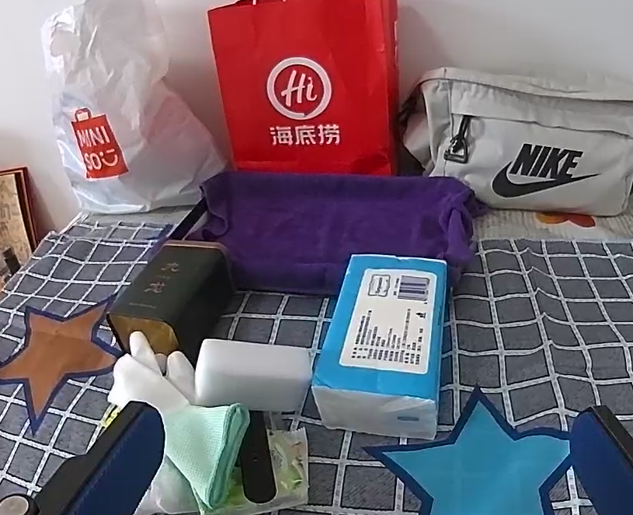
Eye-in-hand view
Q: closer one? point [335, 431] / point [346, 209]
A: point [335, 431]
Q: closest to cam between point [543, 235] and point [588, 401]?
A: point [588, 401]
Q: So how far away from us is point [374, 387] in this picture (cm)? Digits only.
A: 32.0
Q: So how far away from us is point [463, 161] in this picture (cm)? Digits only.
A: 58.5
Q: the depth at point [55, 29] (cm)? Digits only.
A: 51.6
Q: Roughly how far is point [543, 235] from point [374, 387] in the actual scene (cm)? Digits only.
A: 35.0
